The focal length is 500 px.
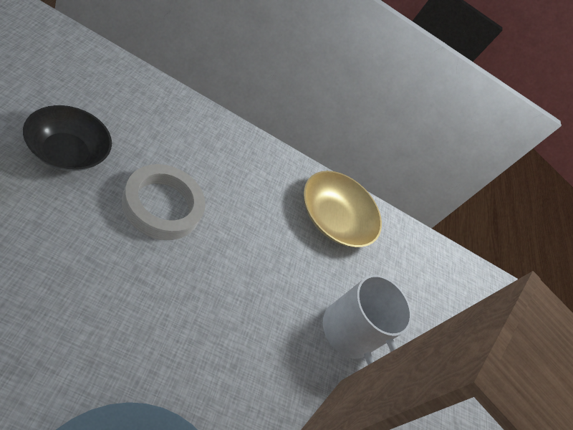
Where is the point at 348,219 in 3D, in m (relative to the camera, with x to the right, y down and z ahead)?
(0.104, 0.008, 0.846)

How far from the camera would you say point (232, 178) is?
78.1 cm

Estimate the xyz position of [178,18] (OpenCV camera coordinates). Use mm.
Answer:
(-250, -454, 1166)

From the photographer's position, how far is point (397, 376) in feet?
1.60

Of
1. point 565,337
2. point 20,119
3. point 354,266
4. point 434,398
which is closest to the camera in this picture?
point 434,398

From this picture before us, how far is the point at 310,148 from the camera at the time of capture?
1342 mm

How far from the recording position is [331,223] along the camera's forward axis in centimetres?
82.2

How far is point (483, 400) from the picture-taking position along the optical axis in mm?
341

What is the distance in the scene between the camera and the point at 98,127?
686mm

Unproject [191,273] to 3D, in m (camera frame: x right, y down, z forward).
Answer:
(-0.124, 0.076, 0.657)

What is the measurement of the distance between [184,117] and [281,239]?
0.830ft

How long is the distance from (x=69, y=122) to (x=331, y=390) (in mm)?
501

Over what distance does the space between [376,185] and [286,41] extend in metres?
0.46

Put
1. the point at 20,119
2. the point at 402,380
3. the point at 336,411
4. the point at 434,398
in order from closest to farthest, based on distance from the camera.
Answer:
1. the point at 434,398
2. the point at 402,380
3. the point at 336,411
4. the point at 20,119

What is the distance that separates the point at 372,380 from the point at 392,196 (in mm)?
898

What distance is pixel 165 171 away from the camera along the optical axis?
698 millimetres

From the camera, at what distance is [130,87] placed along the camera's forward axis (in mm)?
789

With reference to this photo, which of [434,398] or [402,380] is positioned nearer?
[434,398]

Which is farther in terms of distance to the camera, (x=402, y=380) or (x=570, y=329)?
(x=402, y=380)

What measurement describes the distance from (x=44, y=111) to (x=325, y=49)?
2.186 feet

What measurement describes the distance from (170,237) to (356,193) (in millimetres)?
348

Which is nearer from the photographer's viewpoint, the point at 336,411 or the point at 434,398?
the point at 434,398

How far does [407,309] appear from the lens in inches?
26.77
